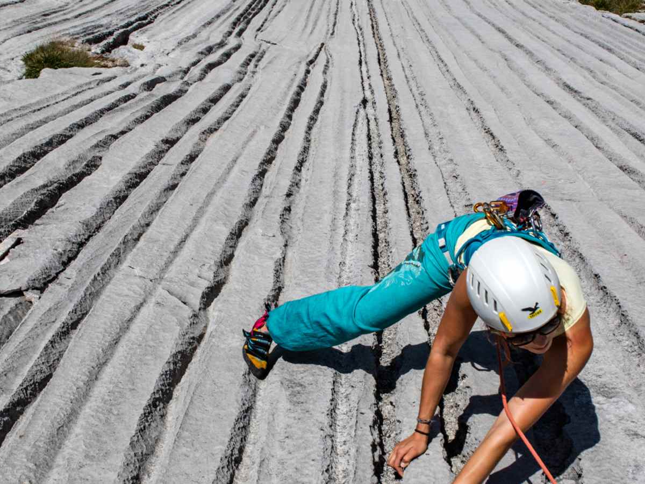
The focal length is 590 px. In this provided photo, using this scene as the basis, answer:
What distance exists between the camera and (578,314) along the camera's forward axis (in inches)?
67.4

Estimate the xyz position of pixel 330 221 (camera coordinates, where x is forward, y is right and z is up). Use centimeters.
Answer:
(406, 6, 14)

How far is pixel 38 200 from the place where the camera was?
12.8 ft

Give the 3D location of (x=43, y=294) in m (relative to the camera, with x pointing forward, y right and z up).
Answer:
(3.14, -1.43, -0.27)

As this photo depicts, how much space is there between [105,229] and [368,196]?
186cm

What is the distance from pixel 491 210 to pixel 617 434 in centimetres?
113

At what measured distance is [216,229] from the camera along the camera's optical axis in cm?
382

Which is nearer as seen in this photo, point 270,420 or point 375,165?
point 270,420

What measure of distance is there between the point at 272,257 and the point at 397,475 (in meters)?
1.69

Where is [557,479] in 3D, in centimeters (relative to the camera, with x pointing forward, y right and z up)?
(223, 90, -91)

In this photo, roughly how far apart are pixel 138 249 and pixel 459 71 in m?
5.42

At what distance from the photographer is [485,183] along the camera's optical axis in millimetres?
4585

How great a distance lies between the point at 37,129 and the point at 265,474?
3628mm

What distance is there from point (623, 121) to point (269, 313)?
451 cm

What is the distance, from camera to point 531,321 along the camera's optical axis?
1638mm

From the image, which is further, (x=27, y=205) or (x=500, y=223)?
(x=27, y=205)

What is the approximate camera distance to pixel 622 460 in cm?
226

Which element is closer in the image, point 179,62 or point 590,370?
point 590,370

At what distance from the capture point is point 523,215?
2133 millimetres

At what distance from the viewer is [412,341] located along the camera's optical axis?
2.92 metres

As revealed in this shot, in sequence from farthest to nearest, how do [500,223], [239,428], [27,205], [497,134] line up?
1. [497,134]
2. [27,205]
3. [239,428]
4. [500,223]

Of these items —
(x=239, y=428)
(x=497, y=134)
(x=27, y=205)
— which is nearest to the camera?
(x=239, y=428)

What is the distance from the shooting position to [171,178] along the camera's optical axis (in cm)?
440
